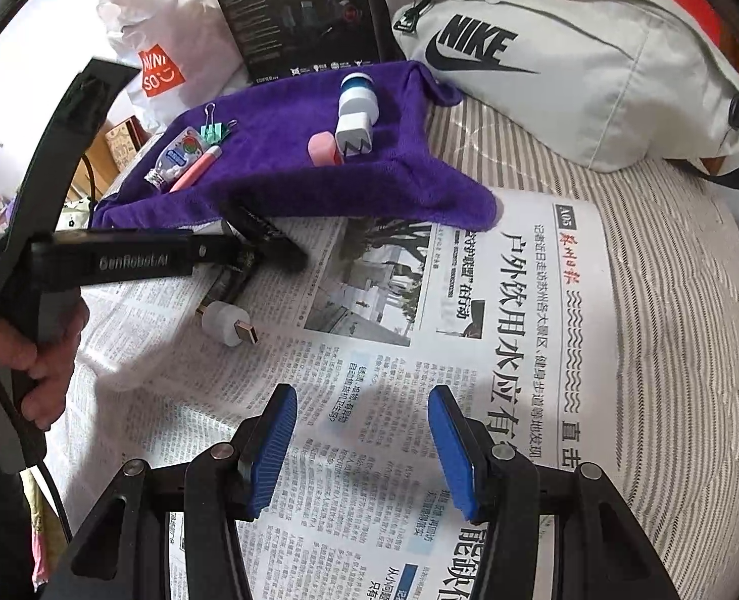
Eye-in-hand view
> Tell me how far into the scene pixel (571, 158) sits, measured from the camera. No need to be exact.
Its depth is about 21 cm.
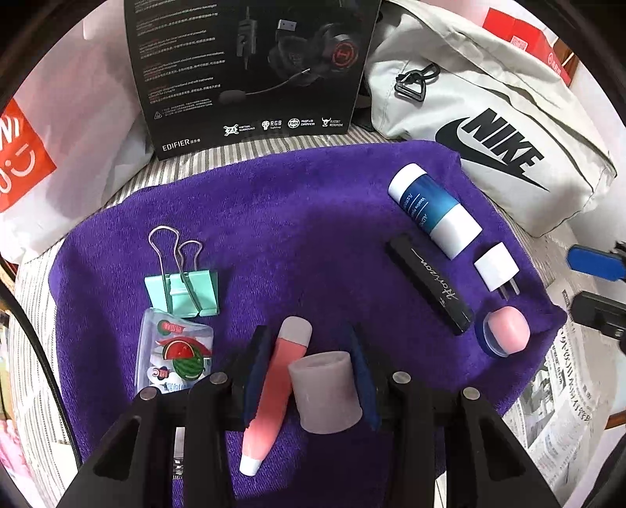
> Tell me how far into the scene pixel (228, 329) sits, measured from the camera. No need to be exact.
Its depth is about 13 cm.
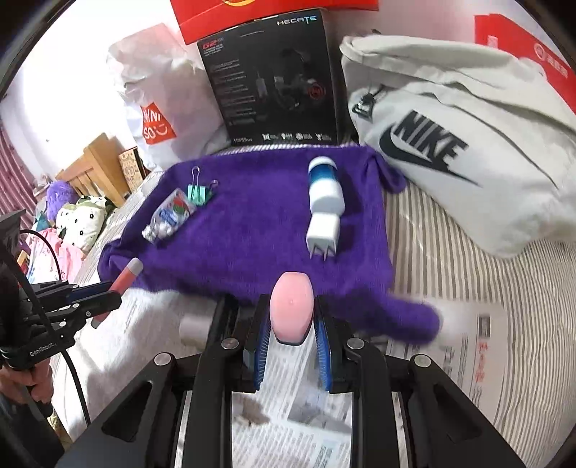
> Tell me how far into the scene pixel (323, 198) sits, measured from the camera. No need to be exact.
Its depth is about 21 cm.
